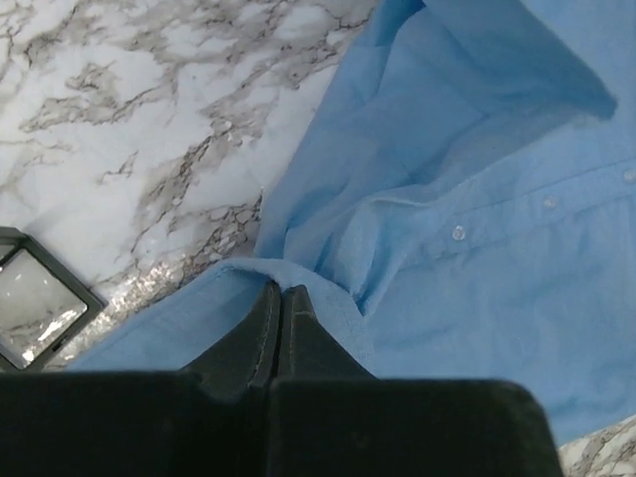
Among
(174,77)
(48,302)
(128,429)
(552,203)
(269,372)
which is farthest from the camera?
(552,203)

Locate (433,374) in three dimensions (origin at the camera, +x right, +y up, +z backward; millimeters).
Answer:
(87, -102, -338)

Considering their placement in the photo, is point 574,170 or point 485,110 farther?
point 574,170

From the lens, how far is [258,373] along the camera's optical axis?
78 mm

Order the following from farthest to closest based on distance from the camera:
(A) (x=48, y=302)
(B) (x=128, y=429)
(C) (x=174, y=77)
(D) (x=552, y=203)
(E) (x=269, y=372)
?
1. (D) (x=552, y=203)
2. (C) (x=174, y=77)
3. (A) (x=48, y=302)
4. (E) (x=269, y=372)
5. (B) (x=128, y=429)

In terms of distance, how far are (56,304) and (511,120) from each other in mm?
339

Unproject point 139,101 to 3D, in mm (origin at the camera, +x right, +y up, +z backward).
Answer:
(-124, 95, -306)

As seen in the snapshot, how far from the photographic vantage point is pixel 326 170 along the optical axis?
0.312 meters

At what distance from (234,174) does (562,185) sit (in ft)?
0.842

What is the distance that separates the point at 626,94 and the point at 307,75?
0.882ft

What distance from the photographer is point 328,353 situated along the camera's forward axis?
88 millimetres

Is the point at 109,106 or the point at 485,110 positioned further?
the point at 485,110

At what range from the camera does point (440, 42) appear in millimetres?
326

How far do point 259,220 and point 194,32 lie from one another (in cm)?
14.2

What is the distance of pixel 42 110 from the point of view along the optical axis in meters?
0.291

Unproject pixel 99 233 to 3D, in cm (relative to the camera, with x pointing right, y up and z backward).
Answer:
(-14.8, 0.3, -29.8)

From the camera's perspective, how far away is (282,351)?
0.091 meters

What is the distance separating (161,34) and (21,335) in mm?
224

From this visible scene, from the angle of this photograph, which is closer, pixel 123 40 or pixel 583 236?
pixel 123 40

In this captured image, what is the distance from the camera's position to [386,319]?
0.329 meters

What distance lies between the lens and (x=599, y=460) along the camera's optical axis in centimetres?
39.2

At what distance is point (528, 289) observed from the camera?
0.356 meters

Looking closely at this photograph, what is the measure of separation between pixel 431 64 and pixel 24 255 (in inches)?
12.24
